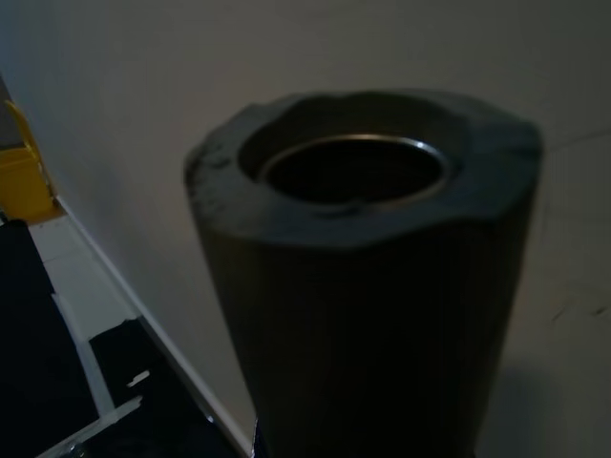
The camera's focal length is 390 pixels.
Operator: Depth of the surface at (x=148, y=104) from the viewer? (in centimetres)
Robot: The range from the camera to the surface at (x=148, y=104) is 46.8 centimetres.
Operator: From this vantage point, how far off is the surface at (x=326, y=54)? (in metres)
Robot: Looking through the camera, the surface at (x=326, y=54) is about 0.234 metres away.
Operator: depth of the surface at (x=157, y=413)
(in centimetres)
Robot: In camera coordinates, the surface at (x=157, y=413) has a depth of 81.3 centimetres.
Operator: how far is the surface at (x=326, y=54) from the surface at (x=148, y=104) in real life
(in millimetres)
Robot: From the surface at (x=148, y=104) to the surface at (x=326, y=54) it is 314 millimetres.
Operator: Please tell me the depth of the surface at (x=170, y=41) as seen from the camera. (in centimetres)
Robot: From where the picture was taken, the surface at (x=170, y=41) is about 37.1 centimetres away.
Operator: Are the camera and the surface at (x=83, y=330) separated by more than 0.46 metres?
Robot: yes
